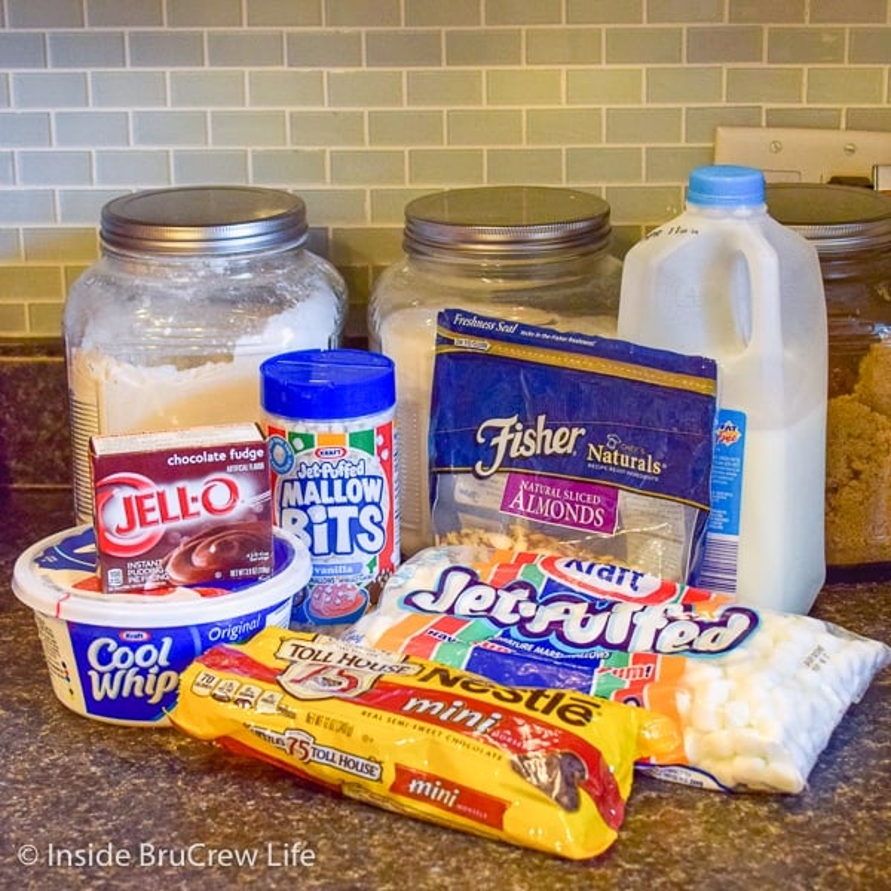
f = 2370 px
- bigger in real life the cool whip lid at [80, 594] or the plastic milk jug: plastic milk jug
- grip width for the plastic milk jug (m): 0.1
- the cool whip lid at [80, 594] observed depth (m): 1.2
- true-size winner the metal canister lid at [204, 220] vs the glass sugar canister at [493, 281]: glass sugar canister
- the metal canister lid at [204, 220] depth (m): 1.4
